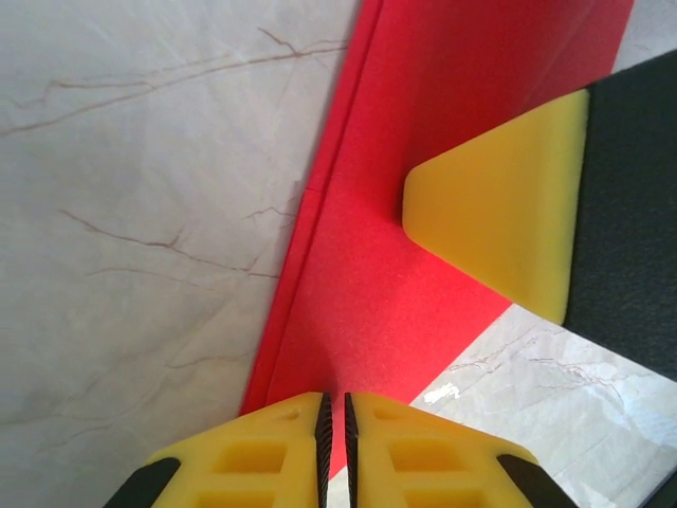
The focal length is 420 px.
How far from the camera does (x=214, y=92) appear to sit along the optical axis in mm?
67

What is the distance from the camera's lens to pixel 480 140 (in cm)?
7.2

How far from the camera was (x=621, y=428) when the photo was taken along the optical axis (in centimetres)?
21.9

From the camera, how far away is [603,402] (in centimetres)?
19.5

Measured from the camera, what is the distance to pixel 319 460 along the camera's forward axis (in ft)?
0.245

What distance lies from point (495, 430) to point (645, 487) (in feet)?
0.734

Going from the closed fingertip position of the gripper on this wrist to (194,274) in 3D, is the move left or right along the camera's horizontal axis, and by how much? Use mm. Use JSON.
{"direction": "left", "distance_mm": 25}

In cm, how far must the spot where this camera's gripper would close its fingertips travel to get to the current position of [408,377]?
2.6

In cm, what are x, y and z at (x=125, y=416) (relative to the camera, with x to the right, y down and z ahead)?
(-3.6, 2.8, 7.1)

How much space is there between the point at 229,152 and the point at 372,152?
30 millimetres

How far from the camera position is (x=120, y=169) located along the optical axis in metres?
0.062

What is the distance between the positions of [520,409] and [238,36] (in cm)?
15.0

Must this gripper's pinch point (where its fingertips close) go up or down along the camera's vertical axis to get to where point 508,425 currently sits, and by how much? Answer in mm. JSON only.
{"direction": "down", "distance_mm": 26}

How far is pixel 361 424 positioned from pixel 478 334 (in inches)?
2.52

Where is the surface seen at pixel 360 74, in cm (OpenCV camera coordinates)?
(0.5, -3.5, 8.0)

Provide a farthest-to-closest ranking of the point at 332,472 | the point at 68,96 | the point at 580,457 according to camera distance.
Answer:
the point at 580,457, the point at 332,472, the point at 68,96

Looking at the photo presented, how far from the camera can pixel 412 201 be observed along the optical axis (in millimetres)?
89

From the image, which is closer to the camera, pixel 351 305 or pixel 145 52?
pixel 145 52

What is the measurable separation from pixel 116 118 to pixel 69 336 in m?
0.034

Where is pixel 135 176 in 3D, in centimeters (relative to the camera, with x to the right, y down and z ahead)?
(-3.0, -1.2, 6.3)

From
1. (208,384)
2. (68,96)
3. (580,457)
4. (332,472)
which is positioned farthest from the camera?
(580,457)

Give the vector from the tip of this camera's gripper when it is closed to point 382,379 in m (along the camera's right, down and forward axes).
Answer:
(0.012, -0.004, 0.011)

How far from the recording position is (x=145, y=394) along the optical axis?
0.237ft

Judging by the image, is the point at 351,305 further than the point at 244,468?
Yes

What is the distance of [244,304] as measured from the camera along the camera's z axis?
0.079 m

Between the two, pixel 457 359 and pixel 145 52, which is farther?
pixel 457 359

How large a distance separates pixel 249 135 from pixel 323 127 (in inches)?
0.60
